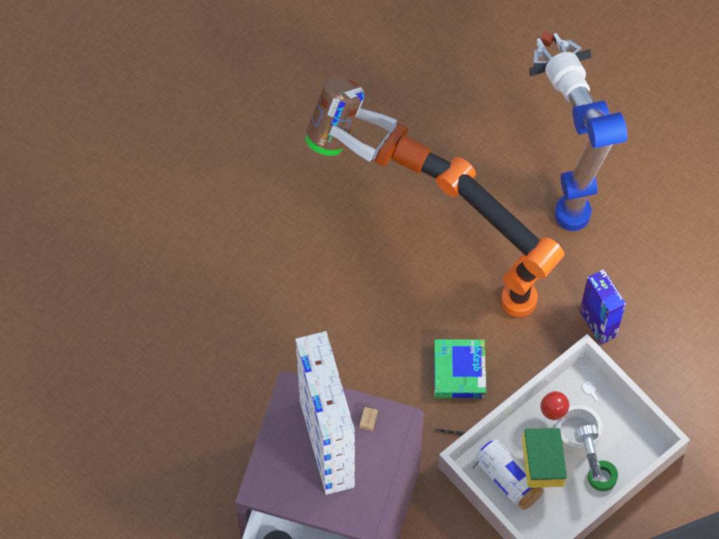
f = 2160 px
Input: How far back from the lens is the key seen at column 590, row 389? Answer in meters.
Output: 4.41
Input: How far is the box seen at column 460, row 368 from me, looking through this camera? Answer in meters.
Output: 4.40
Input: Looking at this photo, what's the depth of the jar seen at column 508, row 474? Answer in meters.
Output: 4.27
